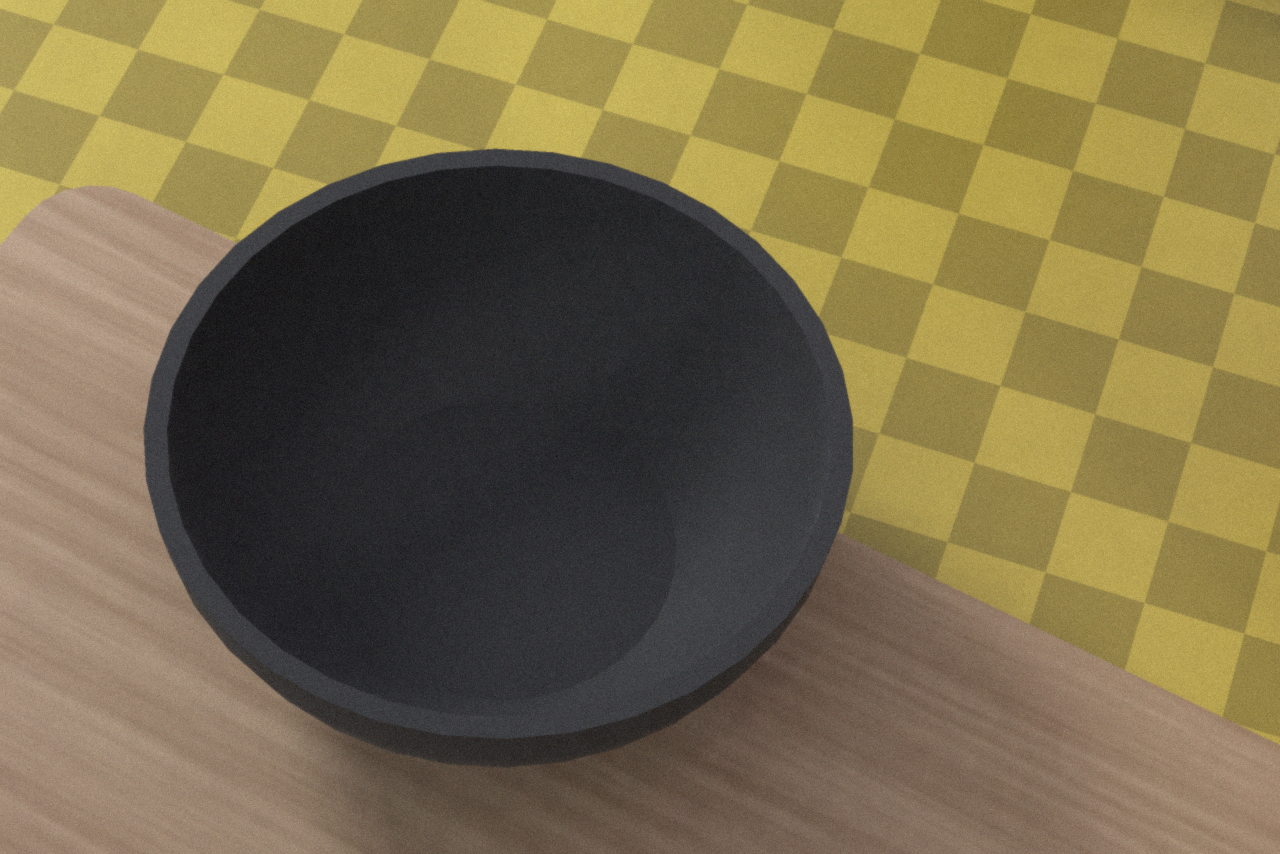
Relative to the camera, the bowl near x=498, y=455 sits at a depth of 43.0 centimetres.
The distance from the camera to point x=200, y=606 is 38.3 centimetres.
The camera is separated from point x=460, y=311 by 43.3 centimetres.
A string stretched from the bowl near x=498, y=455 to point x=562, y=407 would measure 1.2 centimetres.
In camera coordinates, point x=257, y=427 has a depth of 41.9 centimetres.
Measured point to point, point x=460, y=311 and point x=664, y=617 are 5.4 centimetres apart.
